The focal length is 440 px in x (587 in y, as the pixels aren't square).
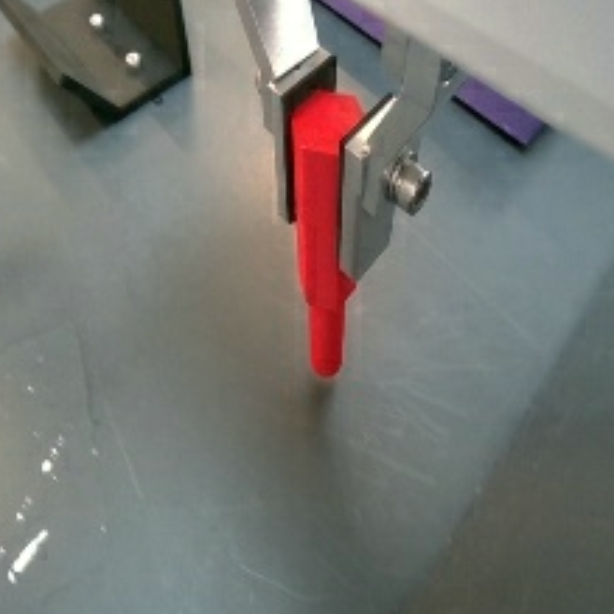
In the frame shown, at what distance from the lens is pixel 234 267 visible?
0.790 ft

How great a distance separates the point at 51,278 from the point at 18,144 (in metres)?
0.10

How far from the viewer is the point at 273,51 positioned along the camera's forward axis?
129 millimetres

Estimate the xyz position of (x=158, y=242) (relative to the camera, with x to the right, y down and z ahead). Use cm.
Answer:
(-8.4, -2.7, 24.7)

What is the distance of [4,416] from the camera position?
0.658ft

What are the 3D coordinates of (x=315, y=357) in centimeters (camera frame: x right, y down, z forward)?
(0.4, 1.7, 19.6)

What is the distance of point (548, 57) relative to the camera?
0.203ft

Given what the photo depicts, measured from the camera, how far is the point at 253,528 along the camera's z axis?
0.18 m

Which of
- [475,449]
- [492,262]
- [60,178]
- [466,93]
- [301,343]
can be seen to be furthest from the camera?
[466,93]

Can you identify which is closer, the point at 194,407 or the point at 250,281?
the point at 194,407

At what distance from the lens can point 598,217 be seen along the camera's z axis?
0.859 feet

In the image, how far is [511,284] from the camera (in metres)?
0.24

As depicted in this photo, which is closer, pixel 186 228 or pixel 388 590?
pixel 388 590

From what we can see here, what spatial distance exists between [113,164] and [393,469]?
0.710 ft

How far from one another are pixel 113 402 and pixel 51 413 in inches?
1.10

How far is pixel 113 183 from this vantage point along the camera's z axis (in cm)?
26.7

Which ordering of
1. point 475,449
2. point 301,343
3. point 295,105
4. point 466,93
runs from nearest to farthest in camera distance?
point 295,105
point 475,449
point 301,343
point 466,93

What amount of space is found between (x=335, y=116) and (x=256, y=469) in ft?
0.39

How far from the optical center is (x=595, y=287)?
0.785 feet

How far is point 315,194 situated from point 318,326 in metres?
0.06

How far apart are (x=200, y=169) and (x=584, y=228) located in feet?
0.77

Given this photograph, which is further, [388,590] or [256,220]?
[256,220]

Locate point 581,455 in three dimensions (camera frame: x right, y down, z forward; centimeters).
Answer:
(10.5, 4.3, 16.4)
